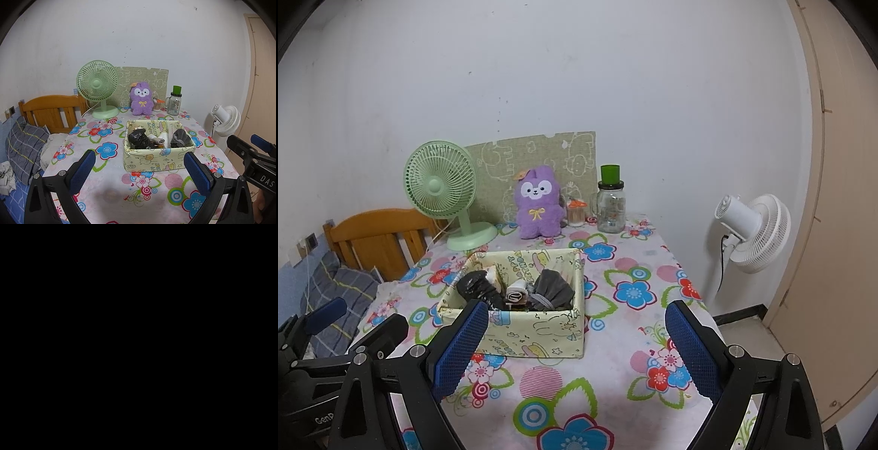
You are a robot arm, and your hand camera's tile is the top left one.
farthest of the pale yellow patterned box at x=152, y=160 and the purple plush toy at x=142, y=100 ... The purple plush toy.
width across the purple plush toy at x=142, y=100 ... 127 millimeters.
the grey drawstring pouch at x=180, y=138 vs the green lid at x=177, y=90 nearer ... The grey drawstring pouch.
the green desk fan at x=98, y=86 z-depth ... 457 millimeters.
